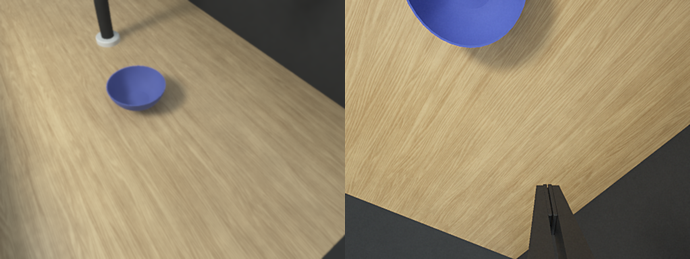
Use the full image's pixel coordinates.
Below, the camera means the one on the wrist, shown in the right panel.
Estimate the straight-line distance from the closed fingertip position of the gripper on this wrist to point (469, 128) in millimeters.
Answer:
361

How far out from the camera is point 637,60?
0.40 metres

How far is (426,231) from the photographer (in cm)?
192.2

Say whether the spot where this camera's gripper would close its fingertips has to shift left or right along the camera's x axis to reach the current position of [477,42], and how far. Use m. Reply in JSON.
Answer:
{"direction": "left", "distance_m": 0.079}

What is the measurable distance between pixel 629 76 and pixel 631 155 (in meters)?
0.20

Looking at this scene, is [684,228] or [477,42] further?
[684,228]

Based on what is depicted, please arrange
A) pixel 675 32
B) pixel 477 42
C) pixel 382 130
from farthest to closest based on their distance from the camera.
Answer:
pixel 382 130 → pixel 675 32 → pixel 477 42

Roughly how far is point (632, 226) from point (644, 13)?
420mm

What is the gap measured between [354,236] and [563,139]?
7.613 feet

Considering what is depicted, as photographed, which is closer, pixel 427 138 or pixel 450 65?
pixel 450 65

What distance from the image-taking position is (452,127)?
462 mm

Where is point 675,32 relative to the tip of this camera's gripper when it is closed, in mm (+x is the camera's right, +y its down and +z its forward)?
(262, -211, 254)

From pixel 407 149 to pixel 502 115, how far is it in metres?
0.23

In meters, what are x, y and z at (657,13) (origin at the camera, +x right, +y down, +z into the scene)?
(0.238, -0.197, 0.365)

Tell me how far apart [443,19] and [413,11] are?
1.88 inches

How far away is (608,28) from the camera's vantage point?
37.4 centimetres

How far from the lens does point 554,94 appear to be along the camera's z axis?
431mm

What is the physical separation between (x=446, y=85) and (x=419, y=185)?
0.924 ft

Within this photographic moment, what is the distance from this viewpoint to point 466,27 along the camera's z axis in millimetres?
347

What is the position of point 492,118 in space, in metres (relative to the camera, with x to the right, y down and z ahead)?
(-0.054, -0.024, 0.454)

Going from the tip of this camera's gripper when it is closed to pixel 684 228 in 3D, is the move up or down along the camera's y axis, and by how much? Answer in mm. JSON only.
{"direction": "down", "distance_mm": 141}

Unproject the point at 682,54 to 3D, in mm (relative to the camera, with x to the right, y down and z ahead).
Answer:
(308, -140, 400)

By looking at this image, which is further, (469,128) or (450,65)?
(469,128)

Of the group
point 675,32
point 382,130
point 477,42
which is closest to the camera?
point 477,42

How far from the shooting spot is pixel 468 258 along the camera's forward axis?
2158 millimetres

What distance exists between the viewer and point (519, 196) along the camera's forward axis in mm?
575

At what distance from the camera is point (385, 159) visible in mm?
498
